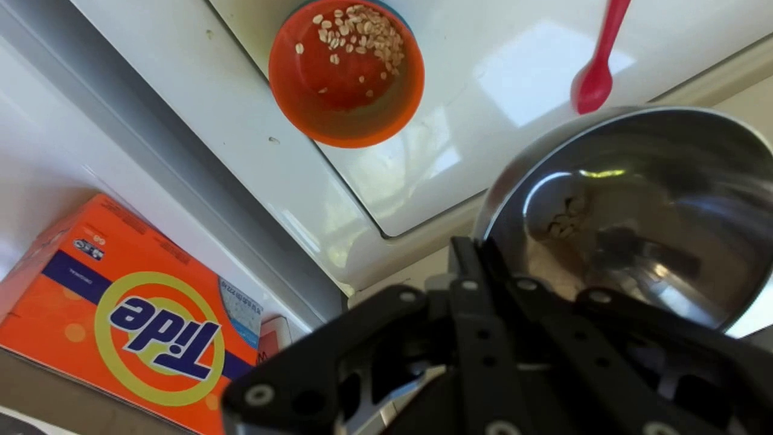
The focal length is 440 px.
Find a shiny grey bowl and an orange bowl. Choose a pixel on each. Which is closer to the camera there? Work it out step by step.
Shiny grey bowl: at (629, 204), depth: about 19.5 cm
Orange bowl: at (350, 119), depth: about 39.9 cm
Depths: 19.5 < 39.9
Answer: shiny grey bowl
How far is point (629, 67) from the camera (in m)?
0.439
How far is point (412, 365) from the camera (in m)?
0.123
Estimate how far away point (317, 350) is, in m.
0.098
